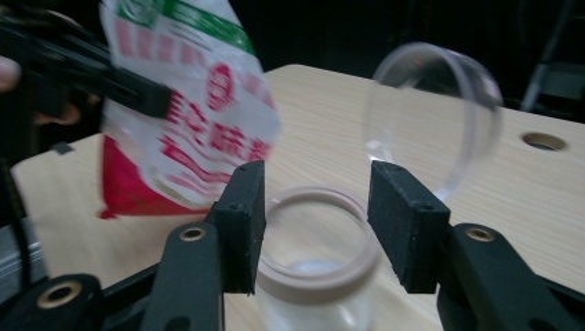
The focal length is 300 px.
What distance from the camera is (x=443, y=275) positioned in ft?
0.232

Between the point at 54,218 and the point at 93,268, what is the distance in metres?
0.111

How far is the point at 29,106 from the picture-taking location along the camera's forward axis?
0.200 m

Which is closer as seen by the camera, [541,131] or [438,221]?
[438,221]

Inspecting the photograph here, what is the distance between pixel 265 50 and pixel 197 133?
144.3cm

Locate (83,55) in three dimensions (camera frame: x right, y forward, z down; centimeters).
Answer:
(-14.3, 20.3, -7.5)

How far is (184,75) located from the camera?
0.196m

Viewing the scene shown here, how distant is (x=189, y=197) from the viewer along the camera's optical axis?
0.727 feet

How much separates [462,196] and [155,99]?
12.04 inches

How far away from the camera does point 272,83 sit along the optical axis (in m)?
0.653

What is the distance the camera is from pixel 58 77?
17.9cm

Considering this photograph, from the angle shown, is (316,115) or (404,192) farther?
(316,115)

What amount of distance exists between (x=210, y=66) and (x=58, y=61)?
0.086 meters

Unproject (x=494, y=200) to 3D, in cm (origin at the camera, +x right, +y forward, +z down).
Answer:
(20.9, 30.7, 3.7)

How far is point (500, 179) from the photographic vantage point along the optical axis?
0.334m

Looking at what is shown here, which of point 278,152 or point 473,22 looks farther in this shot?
point 473,22

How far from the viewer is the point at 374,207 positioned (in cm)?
9.8

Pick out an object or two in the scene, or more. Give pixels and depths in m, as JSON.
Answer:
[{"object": "pouch", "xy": [186, 116], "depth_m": 0.205}]
